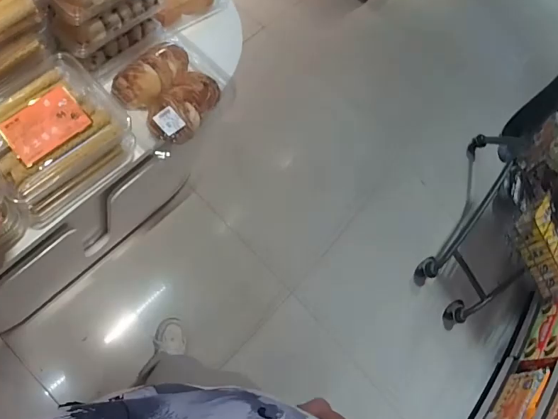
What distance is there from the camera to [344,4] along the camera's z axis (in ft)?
8.058

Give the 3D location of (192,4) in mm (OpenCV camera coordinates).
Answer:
(-164, -455, 883)

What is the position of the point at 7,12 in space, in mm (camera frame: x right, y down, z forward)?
(-375, -299, 501)

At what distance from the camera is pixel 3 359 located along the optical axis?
106.0cm

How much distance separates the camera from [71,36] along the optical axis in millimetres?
648

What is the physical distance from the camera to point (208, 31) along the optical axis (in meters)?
0.887

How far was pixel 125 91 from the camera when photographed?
2.418 ft

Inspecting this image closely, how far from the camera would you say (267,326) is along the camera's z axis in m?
1.330

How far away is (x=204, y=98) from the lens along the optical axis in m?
0.810

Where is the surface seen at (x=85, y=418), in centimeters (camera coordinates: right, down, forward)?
(-13.5, 16.3, 28.1)

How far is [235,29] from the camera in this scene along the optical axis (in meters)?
0.929

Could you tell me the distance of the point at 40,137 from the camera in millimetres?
578
